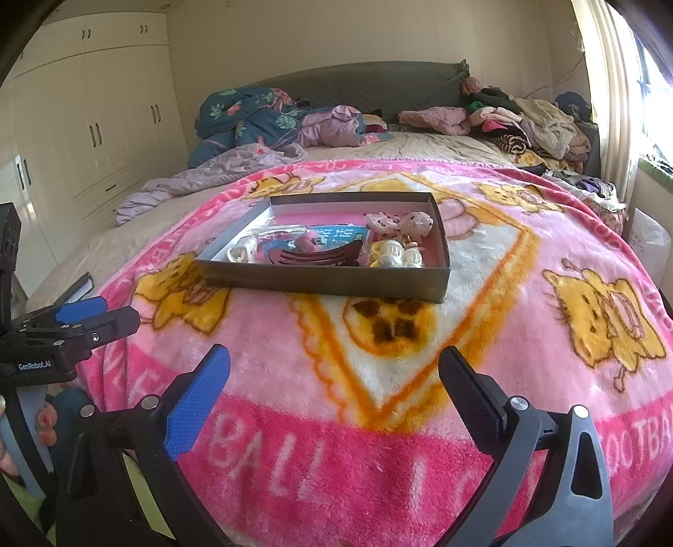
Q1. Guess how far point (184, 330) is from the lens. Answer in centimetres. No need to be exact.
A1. Approximately 26 cm.

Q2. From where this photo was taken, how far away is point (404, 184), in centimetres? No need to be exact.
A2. Approximately 55 cm.

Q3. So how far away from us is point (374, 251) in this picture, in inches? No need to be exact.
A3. Approximately 12 in.

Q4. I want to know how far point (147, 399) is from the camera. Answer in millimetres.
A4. Approximately 63 mm.

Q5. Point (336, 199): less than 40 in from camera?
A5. Yes.

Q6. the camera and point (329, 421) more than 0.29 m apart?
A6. No.

